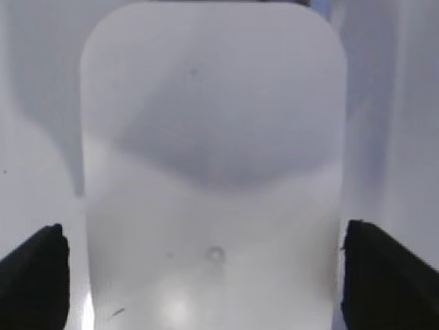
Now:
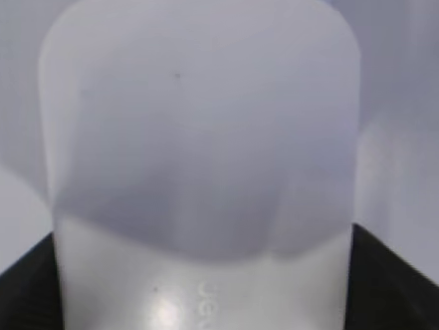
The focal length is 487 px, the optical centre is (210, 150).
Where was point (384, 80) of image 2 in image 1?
[379, 90]
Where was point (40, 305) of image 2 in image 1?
on the gripper
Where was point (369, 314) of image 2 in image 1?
on the gripper
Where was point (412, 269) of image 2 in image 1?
on the gripper
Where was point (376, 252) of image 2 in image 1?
on the gripper
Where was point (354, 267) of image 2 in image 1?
on the gripper
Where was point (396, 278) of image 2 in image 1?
on the gripper
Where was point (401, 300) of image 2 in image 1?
on the gripper
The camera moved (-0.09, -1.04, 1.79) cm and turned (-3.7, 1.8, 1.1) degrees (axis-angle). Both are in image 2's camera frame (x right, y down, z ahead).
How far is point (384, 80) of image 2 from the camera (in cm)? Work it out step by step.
Same point in image 1: (379, 90)
Lens distortion: small
Without the rotation = (379, 90) rotated by (3.7, -1.8, -1.1) degrees = (362, 55)
Shift in y = 55 - 80 = -25 px
Pixels from centre = 55 - 150 = -95 px
Depth = (focal length · move down - pixels from centre · move ahead) / shift = (487 · (-1.04) - (-95) · 1.79) / (-25) = (-506.48 - (-170.05)) / (-25) = -336.43 / (-25) = 13.5 cm
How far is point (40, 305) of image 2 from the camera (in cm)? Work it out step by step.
Same point in image 1: it moves with the camera, so can't triangulate
Estimated depth ≈ 9.2 cm
